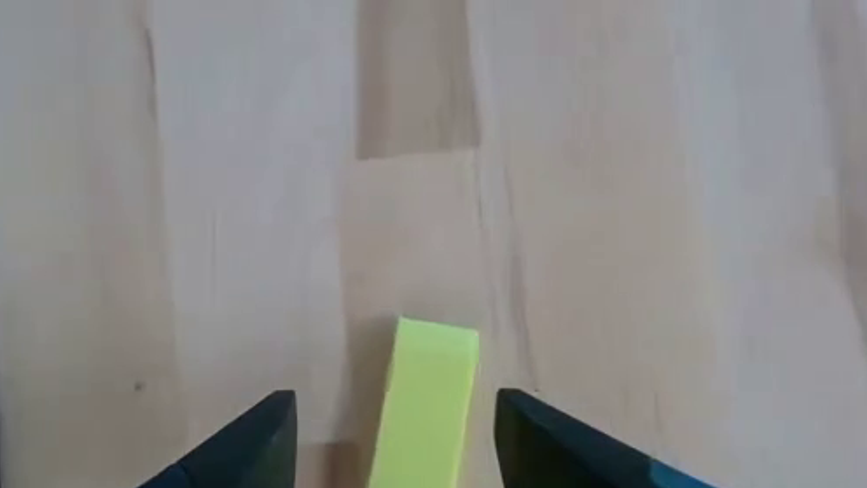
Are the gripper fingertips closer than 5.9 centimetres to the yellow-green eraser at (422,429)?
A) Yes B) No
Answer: A
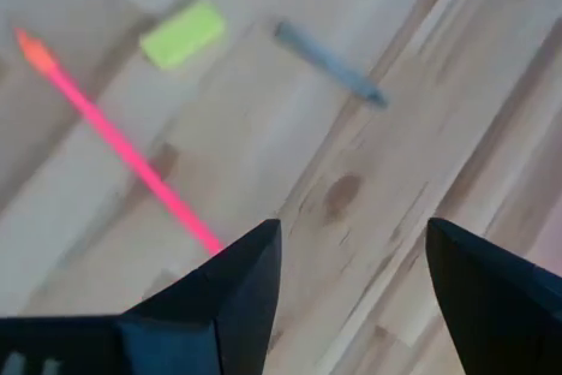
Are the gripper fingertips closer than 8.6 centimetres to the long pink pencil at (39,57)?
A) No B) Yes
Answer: A
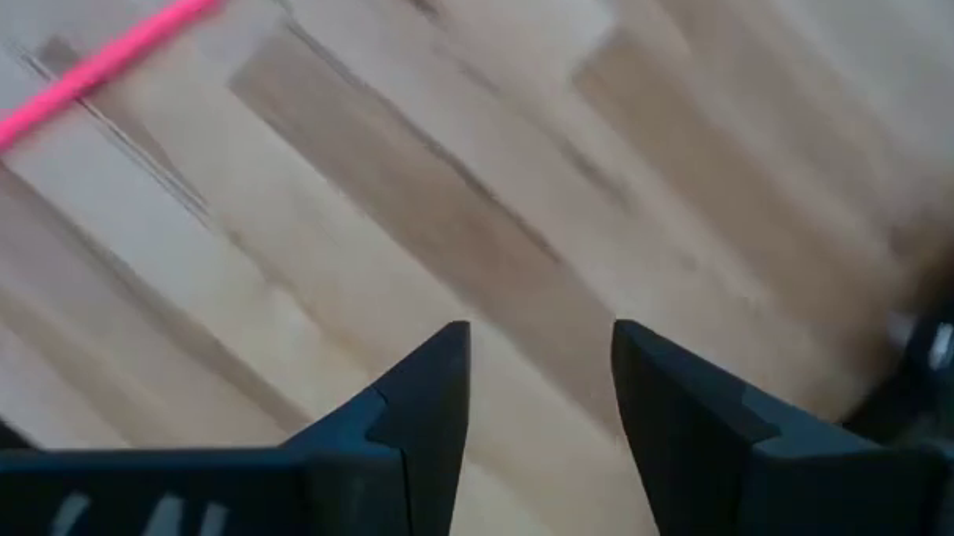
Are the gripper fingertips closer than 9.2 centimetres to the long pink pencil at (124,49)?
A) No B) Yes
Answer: A
